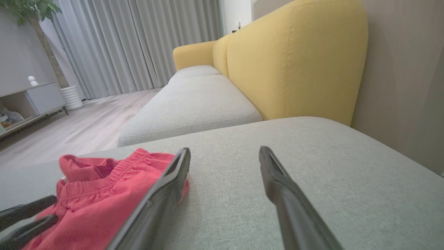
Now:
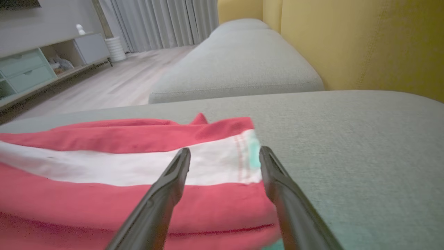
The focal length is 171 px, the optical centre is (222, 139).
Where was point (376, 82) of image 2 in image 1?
[293, 111]
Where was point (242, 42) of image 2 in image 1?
[197, 87]
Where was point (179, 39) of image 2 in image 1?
[139, 84]
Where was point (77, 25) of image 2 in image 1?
[29, 77]
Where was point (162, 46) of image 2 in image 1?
[121, 92]
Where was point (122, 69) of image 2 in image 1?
[80, 117]
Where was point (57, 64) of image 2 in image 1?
[5, 116]
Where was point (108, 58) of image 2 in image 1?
[63, 107]
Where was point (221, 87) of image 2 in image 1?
[183, 126]
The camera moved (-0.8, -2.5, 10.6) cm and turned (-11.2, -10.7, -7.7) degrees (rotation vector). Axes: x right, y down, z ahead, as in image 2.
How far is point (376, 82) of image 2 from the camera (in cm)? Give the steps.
Match in image 1: (293, 111)
Lens distortion: too large to triangulate
Depth by eye ≈ 41.4 cm
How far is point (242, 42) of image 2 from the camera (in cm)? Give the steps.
Match in image 1: (197, 87)
Lens distortion: small
With the camera's turn undone = (197, 87) rotated by (11.2, 10.7, 7.7) degrees = (238, 47)
Shift in y = 47 - 42 = 5 px, too small to triangulate
Depth by eye ≈ 88.2 cm
